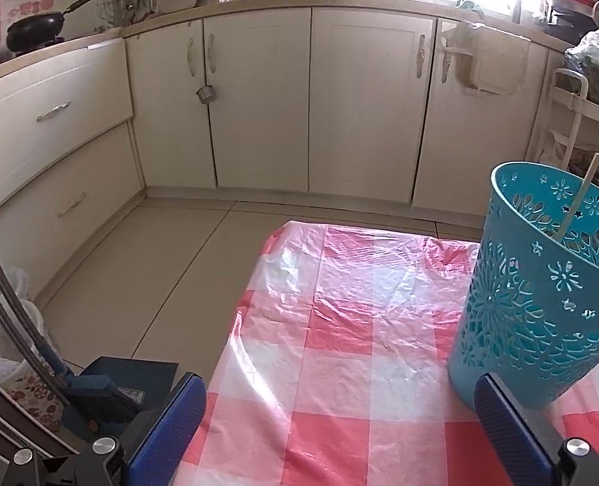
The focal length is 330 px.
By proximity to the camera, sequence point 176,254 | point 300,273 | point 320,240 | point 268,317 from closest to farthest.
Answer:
point 268,317 → point 300,273 → point 320,240 → point 176,254

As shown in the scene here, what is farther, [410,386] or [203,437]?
[410,386]

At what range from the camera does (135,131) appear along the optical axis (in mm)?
1207

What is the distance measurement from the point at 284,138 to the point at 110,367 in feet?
2.919

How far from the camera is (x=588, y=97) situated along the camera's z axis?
21.80 inches

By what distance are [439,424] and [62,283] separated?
4.020 feet

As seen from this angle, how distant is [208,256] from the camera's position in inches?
42.19

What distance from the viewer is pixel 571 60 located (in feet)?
1.913

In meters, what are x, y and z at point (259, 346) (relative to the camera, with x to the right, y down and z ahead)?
(-0.033, 0.082, 0.259)

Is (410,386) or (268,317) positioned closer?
(410,386)

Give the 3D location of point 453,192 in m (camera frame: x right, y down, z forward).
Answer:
(0.528, -0.186, 1.070)

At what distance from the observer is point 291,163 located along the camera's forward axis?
3.850 ft

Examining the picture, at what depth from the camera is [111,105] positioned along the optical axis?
1028 mm

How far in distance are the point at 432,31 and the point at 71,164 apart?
1.203 meters

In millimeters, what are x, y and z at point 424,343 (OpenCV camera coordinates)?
(105, 84, 257)

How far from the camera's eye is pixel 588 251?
0.596ft

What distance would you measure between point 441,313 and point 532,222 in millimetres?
121

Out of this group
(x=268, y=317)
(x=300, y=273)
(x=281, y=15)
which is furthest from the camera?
(x=281, y=15)

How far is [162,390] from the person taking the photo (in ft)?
2.176

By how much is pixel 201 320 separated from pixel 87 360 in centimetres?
35.7

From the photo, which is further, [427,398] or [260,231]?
[260,231]

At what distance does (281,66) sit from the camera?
0.970 metres

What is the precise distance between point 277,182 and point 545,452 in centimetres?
122.3
